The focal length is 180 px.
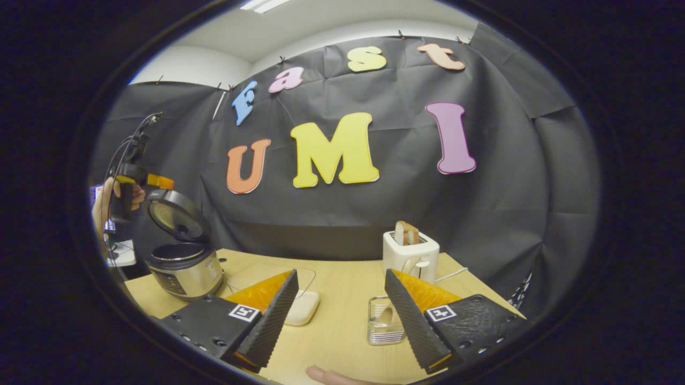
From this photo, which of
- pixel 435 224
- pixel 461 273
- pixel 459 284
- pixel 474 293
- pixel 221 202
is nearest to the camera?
pixel 474 293

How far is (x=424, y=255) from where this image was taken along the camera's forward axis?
0.358 meters

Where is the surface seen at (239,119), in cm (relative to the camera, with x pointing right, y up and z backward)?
(-63.7, 64.8, -85.3)

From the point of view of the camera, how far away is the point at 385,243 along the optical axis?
528 millimetres

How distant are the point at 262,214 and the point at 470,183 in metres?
0.876

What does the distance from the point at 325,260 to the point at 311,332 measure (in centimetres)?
44.2

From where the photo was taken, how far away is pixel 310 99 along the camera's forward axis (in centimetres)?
67.7

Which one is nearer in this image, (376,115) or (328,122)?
(376,115)

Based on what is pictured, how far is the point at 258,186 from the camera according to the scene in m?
0.780

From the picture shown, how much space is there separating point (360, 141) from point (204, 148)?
1127 mm

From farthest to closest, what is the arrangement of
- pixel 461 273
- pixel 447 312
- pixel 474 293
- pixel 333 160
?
pixel 333 160 → pixel 461 273 → pixel 474 293 → pixel 447 312

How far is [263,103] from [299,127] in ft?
1.337

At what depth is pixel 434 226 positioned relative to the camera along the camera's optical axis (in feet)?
1.865

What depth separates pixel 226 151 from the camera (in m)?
0.875

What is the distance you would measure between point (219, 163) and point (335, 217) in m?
0.850

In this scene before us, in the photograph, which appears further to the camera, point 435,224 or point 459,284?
point 435,224

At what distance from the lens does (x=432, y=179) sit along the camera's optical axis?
523mm

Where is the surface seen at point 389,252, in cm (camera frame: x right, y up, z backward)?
(13.9, -13.6, -45.5)

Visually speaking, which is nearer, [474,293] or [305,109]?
[474,293]

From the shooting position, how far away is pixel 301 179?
2.295 ft

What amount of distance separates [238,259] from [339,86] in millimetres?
1053

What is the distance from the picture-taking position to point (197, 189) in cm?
92.6

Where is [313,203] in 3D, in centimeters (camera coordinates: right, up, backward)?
(-10.1, 2.2, -68.7)
